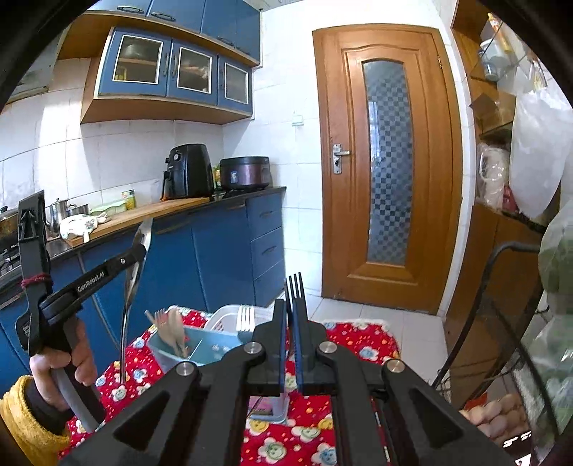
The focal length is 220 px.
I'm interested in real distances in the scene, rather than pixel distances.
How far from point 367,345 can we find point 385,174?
1.042 m

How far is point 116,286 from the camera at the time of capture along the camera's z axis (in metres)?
0.545

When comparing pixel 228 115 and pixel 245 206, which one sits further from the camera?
pixel 228 115

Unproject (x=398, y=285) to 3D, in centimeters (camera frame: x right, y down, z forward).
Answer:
(72.0, 23.3, 128.9)

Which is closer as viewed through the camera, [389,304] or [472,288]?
[472,288]

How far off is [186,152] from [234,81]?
0.665 meters

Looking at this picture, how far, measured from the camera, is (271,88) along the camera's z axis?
1.224 metres

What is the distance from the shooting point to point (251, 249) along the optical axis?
1236mm

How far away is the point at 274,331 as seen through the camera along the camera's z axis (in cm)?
9.3

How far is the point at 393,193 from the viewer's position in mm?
1142

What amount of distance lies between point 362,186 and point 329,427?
121.0 cm

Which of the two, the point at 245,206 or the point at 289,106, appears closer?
the point at 245,206

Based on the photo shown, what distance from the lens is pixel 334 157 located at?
3.966ft

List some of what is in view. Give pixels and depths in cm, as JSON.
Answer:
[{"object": "air fryer", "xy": [188, 172], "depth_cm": 94.2}, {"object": "metal fork", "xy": [245, 317], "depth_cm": 28.5}, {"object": "wooden door", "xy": [387, 161], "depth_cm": 109.6}, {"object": "white basket", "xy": [222, 315], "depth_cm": 42.1}, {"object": "light blue utensil holder", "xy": [204, 346], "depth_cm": 29.1}, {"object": "spoon", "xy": [133, 276], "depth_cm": 20.5}]

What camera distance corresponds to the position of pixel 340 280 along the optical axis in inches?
57.60

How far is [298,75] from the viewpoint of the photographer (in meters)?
1.116

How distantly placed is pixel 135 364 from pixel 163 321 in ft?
0.690

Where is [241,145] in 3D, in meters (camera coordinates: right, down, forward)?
(-0.336, -0.769, 1.477)
